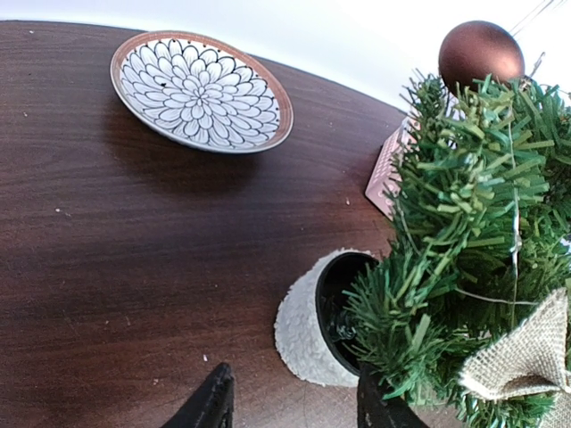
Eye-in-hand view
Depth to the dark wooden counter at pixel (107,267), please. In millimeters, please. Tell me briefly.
Roughly 180mm.
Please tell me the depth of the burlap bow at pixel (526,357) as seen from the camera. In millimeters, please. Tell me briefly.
61mm from the camera.
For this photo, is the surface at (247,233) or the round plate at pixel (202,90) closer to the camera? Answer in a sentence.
It's the surface at (247,233).
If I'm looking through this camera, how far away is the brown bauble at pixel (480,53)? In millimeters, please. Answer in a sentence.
It's 107mm away.
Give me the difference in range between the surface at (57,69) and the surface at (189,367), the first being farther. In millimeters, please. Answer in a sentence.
The surface at (57,69) is 42mm farther back.
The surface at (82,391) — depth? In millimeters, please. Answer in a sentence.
The depth is 131mm.
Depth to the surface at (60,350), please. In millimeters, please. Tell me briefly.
About 135mm from the camera.
